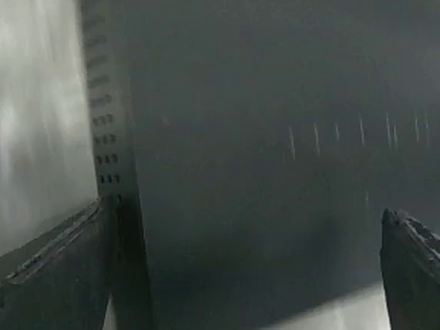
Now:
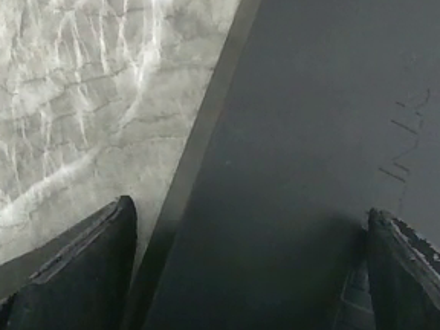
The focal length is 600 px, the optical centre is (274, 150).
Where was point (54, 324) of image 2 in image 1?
on the gripper
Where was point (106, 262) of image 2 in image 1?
on the gripper
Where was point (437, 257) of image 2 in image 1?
on the gripper
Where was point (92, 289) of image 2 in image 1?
on the gripper
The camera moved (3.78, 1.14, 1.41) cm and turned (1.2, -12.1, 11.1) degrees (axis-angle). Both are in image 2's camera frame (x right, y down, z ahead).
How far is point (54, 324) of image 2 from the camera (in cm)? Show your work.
Match in image 1: it moves with the camera, so can't triangulate
Depth: about 9.5 cm
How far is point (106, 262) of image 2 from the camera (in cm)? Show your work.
Match in image 1: it moves with the camera, so can't triangulate
Depth: about 12.2 cm
